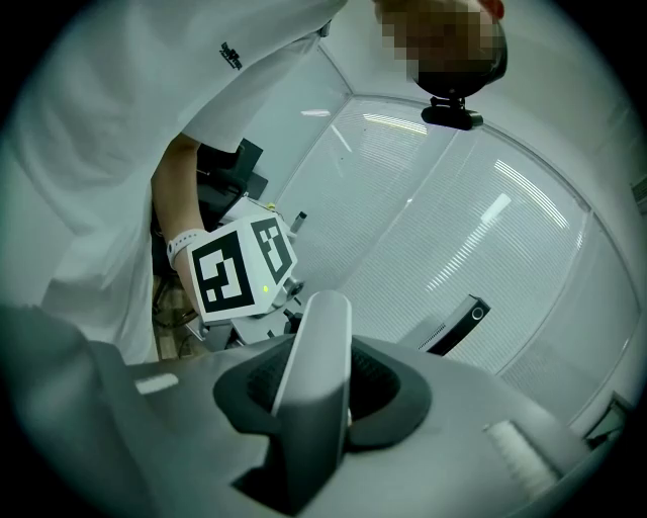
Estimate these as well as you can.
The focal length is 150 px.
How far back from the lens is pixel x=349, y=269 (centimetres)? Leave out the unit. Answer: 102.3
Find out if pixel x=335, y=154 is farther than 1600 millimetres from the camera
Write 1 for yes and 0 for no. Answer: 0
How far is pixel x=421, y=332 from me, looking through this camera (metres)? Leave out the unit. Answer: 0.785
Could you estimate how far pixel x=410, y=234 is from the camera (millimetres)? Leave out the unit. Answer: 852
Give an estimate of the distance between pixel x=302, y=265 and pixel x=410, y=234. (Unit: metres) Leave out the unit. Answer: 0.797
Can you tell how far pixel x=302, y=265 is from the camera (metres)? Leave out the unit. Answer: 1.187
